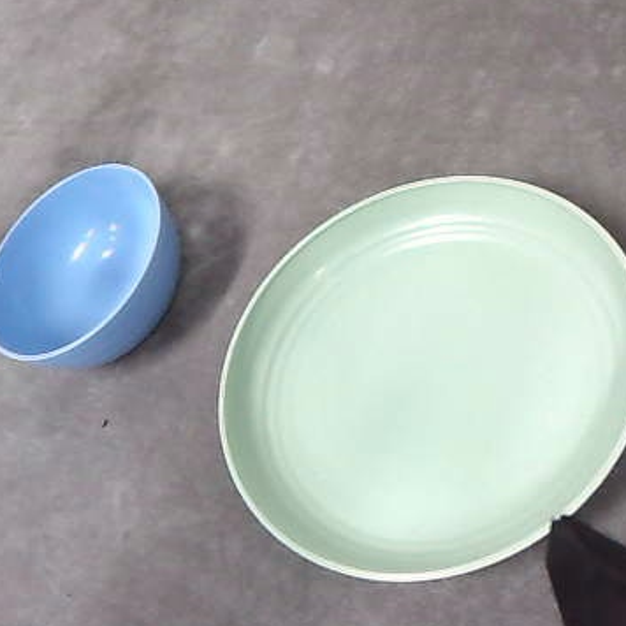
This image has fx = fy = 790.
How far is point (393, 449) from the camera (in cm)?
36.3
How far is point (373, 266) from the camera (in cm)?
40.9
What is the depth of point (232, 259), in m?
0.48
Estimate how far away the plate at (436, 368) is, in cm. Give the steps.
Real size ≈ 19.4 cm
Opposite edges: (276, 537), (594, 220)
Size in pixels = √((594 − 276)² + (537 − 220)²) = 449 px
Distance = focal length × real size / size in pixels = 790 × 19.4 / 449 = 34.1 cm
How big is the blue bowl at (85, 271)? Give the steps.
Real size ≈ 12.9 cm
Opposite edges: (4, 353), (158, 199)
Size in pixels = √((158 − 4)² + (353 − 199)²) = 218 px
